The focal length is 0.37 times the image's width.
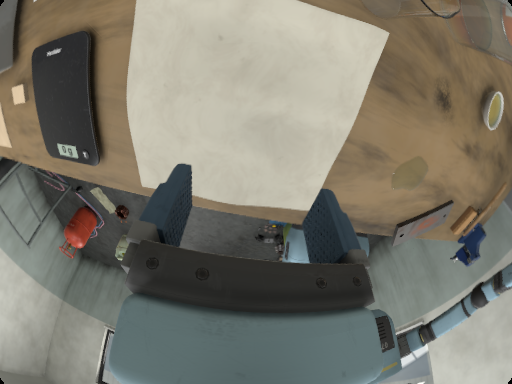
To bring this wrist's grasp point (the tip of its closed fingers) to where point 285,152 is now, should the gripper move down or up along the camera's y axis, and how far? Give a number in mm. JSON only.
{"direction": "up", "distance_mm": 57}

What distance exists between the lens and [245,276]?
6.0cm

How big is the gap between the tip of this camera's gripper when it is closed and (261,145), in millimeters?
132

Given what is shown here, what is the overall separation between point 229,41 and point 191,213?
1.63 m

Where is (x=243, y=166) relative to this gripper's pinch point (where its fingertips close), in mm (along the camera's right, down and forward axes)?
(-16, -40, 136)

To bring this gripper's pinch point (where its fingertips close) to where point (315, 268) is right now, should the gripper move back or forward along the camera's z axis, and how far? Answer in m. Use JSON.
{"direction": "back", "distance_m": 0.064}

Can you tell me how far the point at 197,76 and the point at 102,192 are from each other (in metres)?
1.97

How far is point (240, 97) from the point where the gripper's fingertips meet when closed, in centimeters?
13.6

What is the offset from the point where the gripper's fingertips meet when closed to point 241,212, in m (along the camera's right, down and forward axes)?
(-0.024, 0.032, 0.198)

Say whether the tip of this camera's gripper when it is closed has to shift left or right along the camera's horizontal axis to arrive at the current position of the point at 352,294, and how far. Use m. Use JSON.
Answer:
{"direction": "right", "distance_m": 0.039}

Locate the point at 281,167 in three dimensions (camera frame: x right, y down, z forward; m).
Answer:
(0.036, -0.035, 0.268)

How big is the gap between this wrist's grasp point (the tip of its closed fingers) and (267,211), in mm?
200

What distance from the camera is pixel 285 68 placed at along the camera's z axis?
0.18 metres

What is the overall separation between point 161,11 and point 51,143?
308mm

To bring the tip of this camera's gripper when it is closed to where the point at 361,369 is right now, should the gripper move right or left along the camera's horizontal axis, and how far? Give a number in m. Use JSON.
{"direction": "right", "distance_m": 0.037}

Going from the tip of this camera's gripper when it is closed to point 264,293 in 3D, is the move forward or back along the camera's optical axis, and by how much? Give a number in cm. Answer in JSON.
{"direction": "back", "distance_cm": 7.5}

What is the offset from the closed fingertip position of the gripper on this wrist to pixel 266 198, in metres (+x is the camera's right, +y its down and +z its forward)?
(0.019, 0.007, 0.174)

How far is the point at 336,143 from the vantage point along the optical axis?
23.9 centimetres

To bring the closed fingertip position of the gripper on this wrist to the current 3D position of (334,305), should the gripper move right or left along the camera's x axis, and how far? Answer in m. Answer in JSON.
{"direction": "right", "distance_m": 0.030}

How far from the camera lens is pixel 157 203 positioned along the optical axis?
0.272 feet
